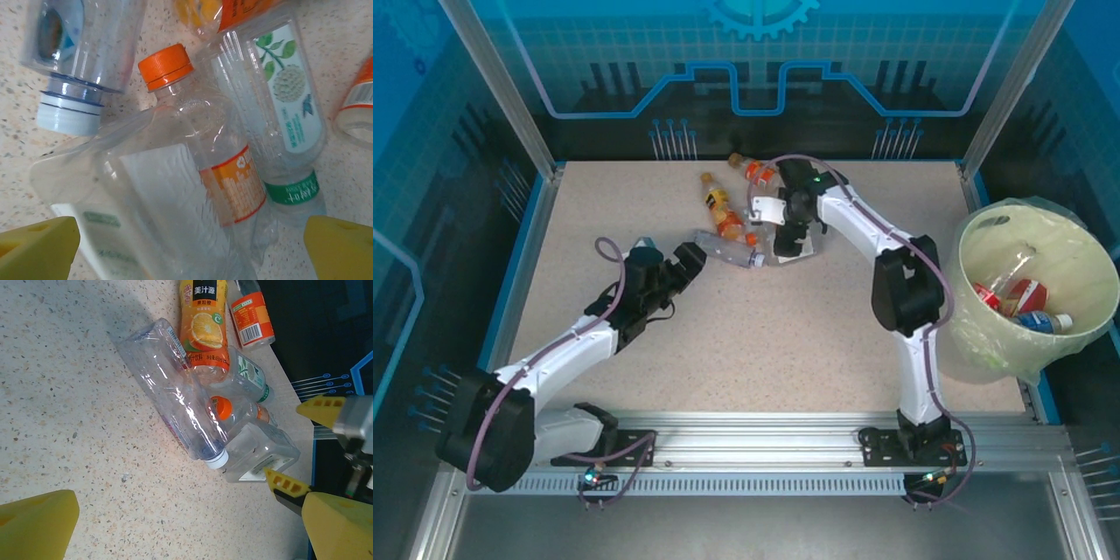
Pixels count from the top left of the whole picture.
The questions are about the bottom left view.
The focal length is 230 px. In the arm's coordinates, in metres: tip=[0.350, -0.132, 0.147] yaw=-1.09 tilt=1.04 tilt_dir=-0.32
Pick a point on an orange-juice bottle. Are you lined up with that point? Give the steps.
Orange-juice bottle: pixel (205, 327)
Spot straight below the gripper: (60, 480)
Offset right in the image ≈ 0.119 m
Offset up in the image ≈ 0.167 m
Image right, in the arm's axes = (cos(yaw), sin(yaw)) = (cos(-1.09), sin(-1.09)) = (0.462, -0.887)
Image up, in the arm's axes = (-sin(yaw), cos(yaw)) = (0.887, 0.462)
Move = offset right * image right + offset up * image up = 0.119 * (0.462, -0.887) + 0.167 * (0.887, 0.462) = (0.203, -0.028) m
Target = tip + move = (0.350, -0.132) + (0.203, -0.028) = (0.553, -0.160) m
Distance to move = sqrt(0.203^2 + (-0.028)^2) = 0.205 m
Lined up (within 0.02 m)? 0.205 >= 0.02, so no
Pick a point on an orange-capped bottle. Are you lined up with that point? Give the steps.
Orange-capped bottle: pixel (233, 409)
Spot straight below the gripper: (60, 480)
Offset right in the image ≈ 0.191 m
Offset up in the image ≈ 0.083 m
Image right, in the arm's axes = (cos(yaw), sin(yaw)) = (cos(-1.09), sin(-1.09)) = (0.462, -0.887)
Image up, in the arm's axes = (-sin(yaw), cos(yaw)) = (0.887, 0.462)
Move = offset right * image right + offset up * image up = 0.191 * (0.462, -0.887) + 0.083 * (0.887, 0.462) = (0.162, -0.131) m
Target = tip + move = (0.350, -0.132) + (0.162, -0.131) = (0.512, -0.263) m
Distance to move = sqrt(0.162^2 + (-0.131)^2) = 0.208 m
Lined up (within 0.02 m)? 0.208 >= 0.02, so no
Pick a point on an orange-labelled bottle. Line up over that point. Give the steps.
Orange-labelled bottle: pixel (250, 314)
Spot straight below the gripper: (60, 480)
Offset right in the image ≈ 0.255 m
Offset up in the image ≈ 0.256 m
Image right, in the arm's axes = (cos(yaw), sin(yaw)) = (cos(-1.09), sin(-1.09)) = (0.462, -0.887)
Image up, in the arm's axes = (-sin(yaw), cos(yaw)) = (0.887, 0.462)
Move = offset right * image right + offset up * image up = 0.255 * (0.462, -0.887) + 0.256 * (0.887, 0.462) = (0.345, -0.108) m
Target = tip + move = (0.350, -0.132) + (0.345, -0.108) = (0.695, -0.240) m
Distance to move = sqrt(0.345^2 + (-0.108)^2) = 0.362 m
Lined up before moving (within 0.02 m)? 0.362 >= 0.02, so no
